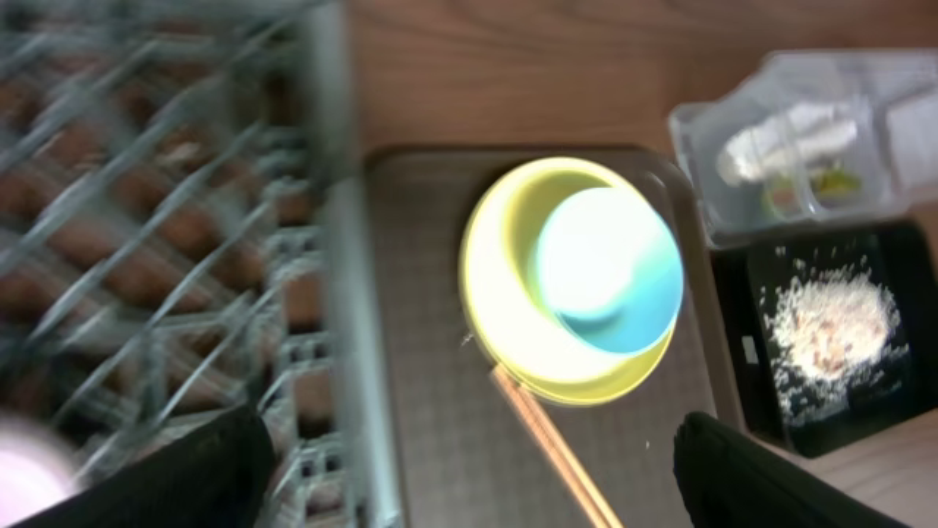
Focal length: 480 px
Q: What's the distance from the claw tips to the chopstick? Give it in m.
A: 0.26
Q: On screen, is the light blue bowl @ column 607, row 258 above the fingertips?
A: yes
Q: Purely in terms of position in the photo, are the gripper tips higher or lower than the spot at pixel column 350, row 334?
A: lower
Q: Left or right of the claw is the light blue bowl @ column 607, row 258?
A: right
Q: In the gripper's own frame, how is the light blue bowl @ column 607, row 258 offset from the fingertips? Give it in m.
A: right by 0.11 / down by 0.10 / forward by 0.28
